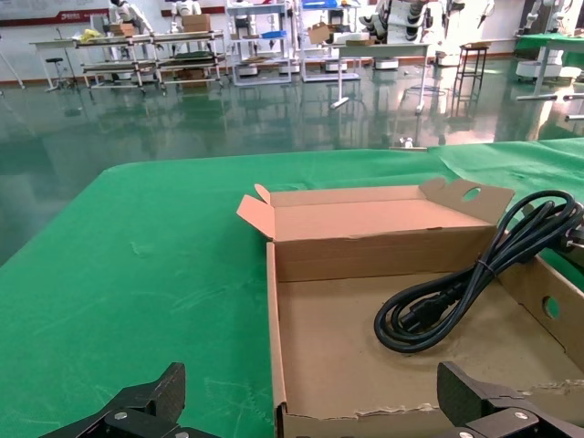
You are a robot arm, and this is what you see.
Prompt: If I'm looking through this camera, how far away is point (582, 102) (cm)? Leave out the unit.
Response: 351.1

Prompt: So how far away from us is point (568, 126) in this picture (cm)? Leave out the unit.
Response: 288.6

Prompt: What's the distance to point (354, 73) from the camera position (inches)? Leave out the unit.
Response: 197.8

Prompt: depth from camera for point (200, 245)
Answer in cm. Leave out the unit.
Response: 46.7

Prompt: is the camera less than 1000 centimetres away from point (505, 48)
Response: Yes.

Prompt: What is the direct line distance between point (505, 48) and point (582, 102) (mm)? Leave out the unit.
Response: 1916

